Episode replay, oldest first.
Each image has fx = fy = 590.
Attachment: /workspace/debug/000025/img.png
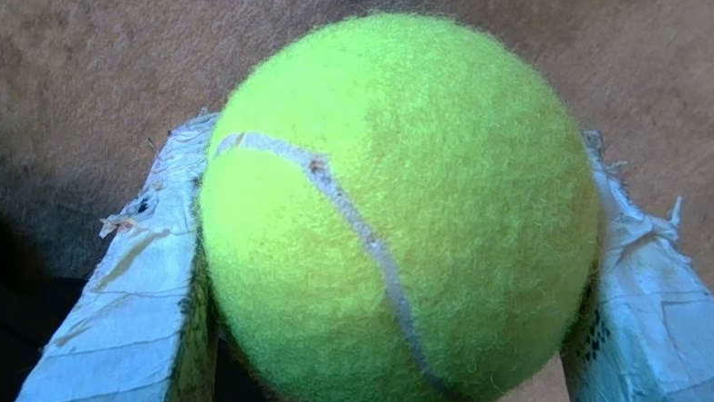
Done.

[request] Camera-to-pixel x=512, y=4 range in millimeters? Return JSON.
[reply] {"estimate_mm": 434}
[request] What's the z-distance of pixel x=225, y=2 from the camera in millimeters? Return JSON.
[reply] {"estimate_mm": 427}
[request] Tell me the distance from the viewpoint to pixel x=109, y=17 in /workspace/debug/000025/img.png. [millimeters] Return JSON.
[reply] {"estimate_mm": 429}
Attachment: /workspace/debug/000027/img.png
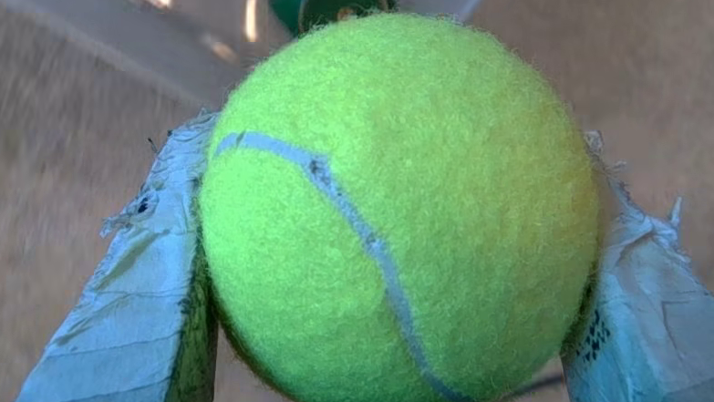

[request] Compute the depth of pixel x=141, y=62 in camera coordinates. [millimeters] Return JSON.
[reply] {"estimate_mm": 258}
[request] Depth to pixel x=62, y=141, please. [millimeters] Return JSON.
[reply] {"estimate_mm": 319}
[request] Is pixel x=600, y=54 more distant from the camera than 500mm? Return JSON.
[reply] {"estimate": false}
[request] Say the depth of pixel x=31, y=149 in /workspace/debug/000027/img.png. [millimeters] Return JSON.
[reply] {"estimate_mm": 317}
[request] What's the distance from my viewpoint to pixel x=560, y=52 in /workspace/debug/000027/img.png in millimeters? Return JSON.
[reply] {"estimate_mm": 373}
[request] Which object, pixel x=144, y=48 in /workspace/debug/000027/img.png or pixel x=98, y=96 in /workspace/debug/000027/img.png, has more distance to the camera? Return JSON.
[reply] {"estimate": "pixel x=98, y=96 in /workspace/debug/000027/img.png"}
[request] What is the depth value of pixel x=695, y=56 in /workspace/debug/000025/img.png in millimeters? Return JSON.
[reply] {"estimate_mm": 454}
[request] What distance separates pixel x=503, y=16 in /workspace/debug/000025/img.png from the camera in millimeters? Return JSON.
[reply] {"estimate_mm": 437}
